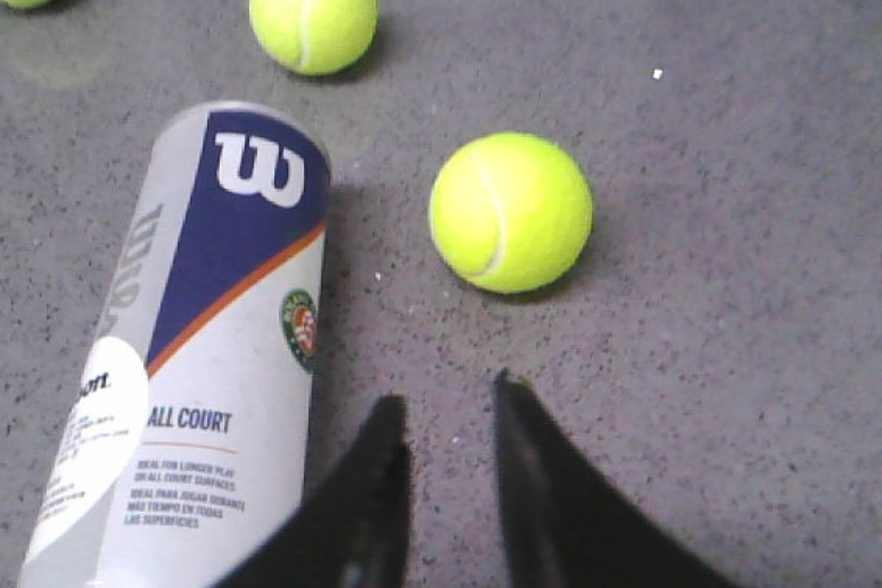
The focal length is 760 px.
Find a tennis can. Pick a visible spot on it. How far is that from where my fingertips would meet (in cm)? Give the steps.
Where the fingertips would meet: pixel (454, 445), depth: about 11.7 cm
Tennis can: pixel (194, 362), depth: about 21.9 cm
Ahead = object depth - fingertip depth = 21.9 - 11.7 = 10.2 cm
Right of the fingertips: about -7.4 cm
Down from the fingertips: about 0.4 cm
Straight-line distance = sqrt(ahead^2 + right^2 + down^2) = sqrt(10.2^2 + (-7.4)^2 + 0.4^2) = 12.6 cm
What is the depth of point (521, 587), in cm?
9.4
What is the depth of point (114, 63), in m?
0.43
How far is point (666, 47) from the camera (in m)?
0.43
